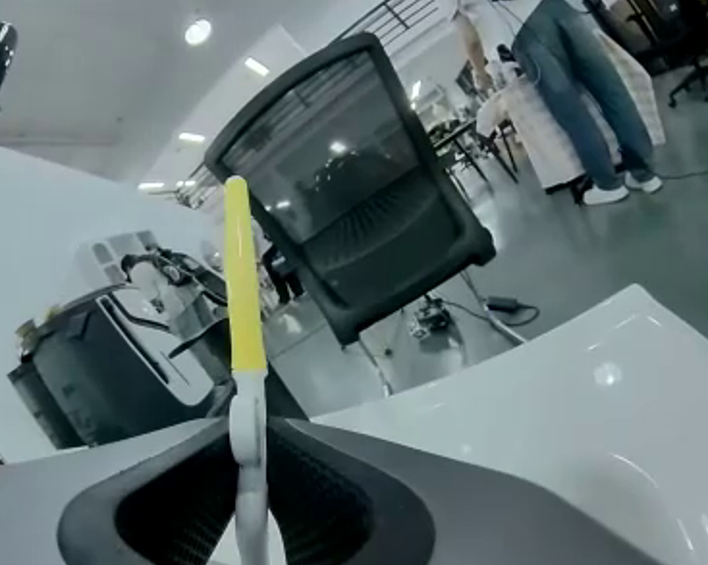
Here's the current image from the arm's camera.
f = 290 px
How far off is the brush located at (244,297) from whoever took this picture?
10.9 centimeters
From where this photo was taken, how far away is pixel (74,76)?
253.7 centimeters
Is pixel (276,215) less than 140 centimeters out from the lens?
yes
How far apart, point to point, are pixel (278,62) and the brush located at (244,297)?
660.2 centimeters
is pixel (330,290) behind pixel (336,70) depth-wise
yes
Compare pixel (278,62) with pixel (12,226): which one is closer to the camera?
pixel (12,226)
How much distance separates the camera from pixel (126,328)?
111.7 centimeters
